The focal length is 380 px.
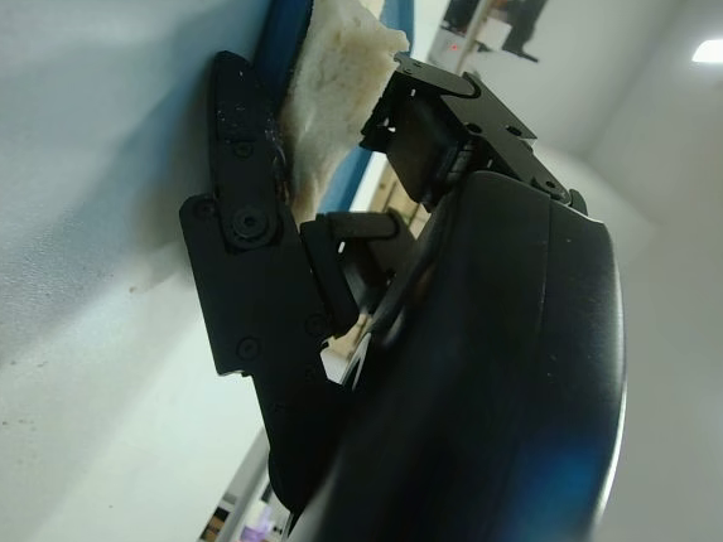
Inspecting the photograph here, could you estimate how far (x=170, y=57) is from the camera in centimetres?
8.6

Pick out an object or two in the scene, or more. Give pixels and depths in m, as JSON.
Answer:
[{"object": "slice", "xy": [321, 73], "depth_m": 0.098}]

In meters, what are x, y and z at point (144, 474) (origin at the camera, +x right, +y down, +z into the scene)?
(-0.111, 0.104, 0.194)

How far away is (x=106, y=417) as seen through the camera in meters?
0.133

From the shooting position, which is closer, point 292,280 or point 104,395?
point 292,280

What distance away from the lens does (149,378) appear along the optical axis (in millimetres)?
152

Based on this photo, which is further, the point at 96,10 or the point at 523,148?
the point at 523,148

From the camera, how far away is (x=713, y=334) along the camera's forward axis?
260.5cm

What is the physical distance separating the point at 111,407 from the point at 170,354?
0.031 meters

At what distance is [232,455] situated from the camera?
1.431 feet

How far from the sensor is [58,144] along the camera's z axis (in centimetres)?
7.0

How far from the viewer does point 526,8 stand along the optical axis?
10.923ft

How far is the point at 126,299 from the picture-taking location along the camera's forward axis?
0.372 feet

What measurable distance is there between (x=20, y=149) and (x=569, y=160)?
15.441 feet

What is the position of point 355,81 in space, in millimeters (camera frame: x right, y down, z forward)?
(-2, -50, 97)

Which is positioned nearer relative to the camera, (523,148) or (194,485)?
(523,148)

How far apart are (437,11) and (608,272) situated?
520mm

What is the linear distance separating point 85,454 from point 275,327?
10.9cm
